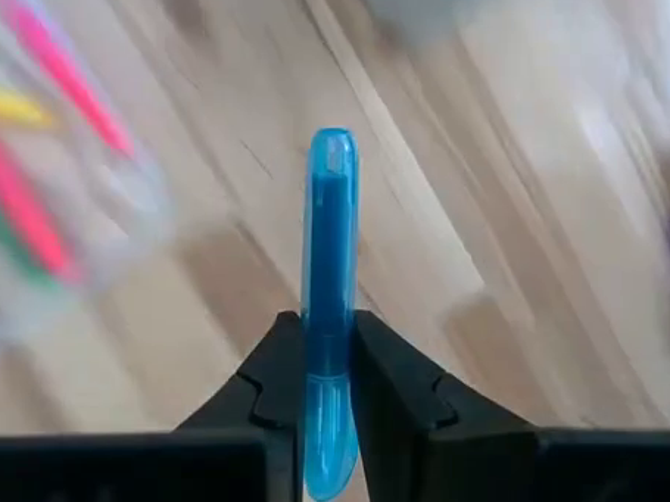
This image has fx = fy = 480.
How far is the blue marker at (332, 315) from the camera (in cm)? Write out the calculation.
Actual size ≈ 1.0 cm
Opposite edges: (302, 315), (352, 315)
Apparent size = 352 - 302 = 50 px
Distance = focal length × actual size / apparent size = 480 × 1.0 / 50 = 9.6 cm
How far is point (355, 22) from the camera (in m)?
0.25
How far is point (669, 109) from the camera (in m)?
0.26
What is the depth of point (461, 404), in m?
0.06
